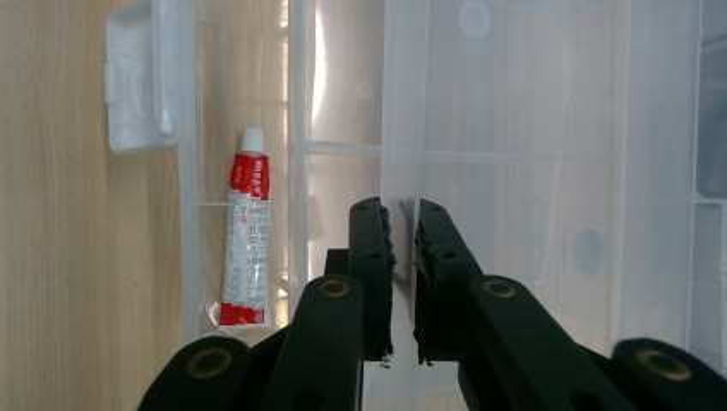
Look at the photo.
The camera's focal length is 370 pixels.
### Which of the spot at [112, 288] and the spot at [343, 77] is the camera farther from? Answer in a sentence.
The more distant is the spot at [343, 77].

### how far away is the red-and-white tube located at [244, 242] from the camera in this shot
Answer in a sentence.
It's roughly 0.243 metres from the lens.

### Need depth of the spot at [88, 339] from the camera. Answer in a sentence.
The spot at [88, 339] sits about 0.223 metres away.

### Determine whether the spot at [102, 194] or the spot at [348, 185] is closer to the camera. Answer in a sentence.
The spot at [102, 194] is closer to the camera.

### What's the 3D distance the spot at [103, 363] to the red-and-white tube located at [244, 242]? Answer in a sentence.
I'd say 0.111 metres.

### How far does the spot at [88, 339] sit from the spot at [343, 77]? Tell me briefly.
Estimated: 0.239 metres.

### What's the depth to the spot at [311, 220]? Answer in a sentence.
The depth is 0.275 metres.

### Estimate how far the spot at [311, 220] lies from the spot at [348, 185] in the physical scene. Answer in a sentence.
It comes to 0.038 metres.

